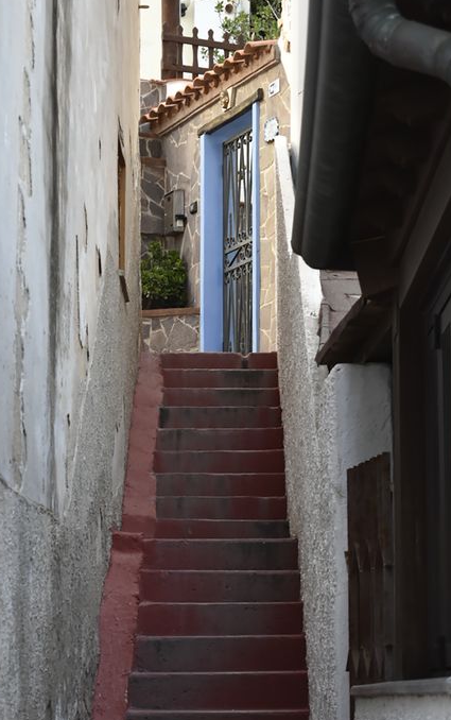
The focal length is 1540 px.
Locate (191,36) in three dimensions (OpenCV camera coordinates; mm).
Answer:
(-438, -4167, 19839)

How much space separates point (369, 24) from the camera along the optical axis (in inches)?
145

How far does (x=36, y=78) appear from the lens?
224 inches

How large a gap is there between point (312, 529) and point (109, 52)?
356 centimetres

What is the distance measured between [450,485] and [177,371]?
267 inches

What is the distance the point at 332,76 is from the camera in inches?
167

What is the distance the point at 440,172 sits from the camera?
485cm

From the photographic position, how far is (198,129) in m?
16.4

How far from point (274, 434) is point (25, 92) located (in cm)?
565

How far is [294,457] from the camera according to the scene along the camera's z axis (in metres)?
9.32

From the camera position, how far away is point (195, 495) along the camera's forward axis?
403 inches

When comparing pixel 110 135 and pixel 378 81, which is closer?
pixel 378 81

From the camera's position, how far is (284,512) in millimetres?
9945

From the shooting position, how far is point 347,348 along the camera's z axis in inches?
262

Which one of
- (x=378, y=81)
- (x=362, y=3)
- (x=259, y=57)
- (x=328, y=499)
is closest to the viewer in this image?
(x=362, y=3)

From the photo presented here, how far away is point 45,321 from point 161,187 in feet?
38.2

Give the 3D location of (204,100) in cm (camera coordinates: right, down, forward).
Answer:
(-22, -273, 1621)

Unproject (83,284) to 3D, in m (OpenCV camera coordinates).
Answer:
(-0.71, -0.38, 7.71)

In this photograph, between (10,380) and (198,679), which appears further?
(198,679)

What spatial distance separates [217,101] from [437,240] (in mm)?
11308

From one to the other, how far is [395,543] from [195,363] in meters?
6.61

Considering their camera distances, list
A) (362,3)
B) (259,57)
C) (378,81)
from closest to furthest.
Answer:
(362,3)
(378,81)
(259,57)

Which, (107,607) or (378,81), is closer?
(378,81)
